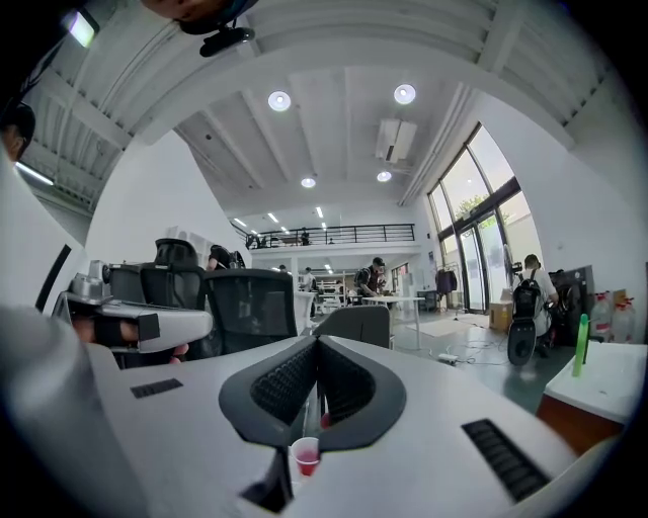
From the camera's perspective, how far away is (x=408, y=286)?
5.008m

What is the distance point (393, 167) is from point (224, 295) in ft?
18.628

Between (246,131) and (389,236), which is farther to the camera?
(389,236)

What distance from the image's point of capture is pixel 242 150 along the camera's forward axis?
3.745 metres

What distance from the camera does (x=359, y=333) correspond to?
65.4 cm

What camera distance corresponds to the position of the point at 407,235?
203.70 inches

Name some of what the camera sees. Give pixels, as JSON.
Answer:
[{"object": "pink cup", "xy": [307, 455]}]

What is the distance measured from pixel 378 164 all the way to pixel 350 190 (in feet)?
4.401

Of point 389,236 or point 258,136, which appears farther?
point 389,236

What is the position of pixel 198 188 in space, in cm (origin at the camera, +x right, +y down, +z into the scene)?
(-215.1, -122.6, 212.3)

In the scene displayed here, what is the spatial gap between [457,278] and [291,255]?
5.295 meters

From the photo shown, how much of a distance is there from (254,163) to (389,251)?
5.441m

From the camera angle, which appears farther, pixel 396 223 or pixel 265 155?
pixel 396 223

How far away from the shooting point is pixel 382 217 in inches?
211.80

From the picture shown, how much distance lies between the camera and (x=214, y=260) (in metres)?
1.711

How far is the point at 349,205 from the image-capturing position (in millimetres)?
5555

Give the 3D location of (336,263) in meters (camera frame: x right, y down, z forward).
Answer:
(0.577, 0.202, 5.746)

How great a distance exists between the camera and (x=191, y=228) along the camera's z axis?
203.6 centimetres
